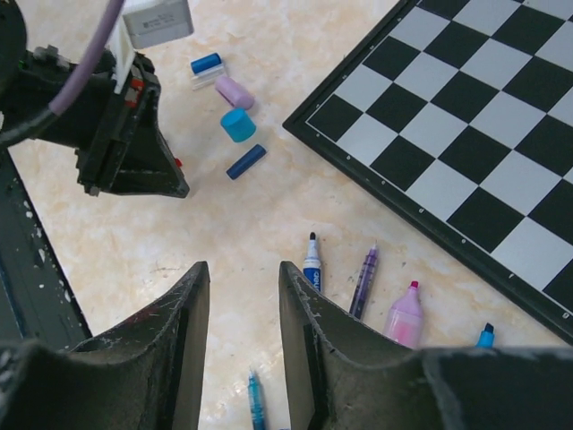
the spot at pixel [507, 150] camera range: 290 millimeters.
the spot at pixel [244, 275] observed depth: 336 millimeters.
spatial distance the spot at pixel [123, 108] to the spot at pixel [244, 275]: 166 millimeters.
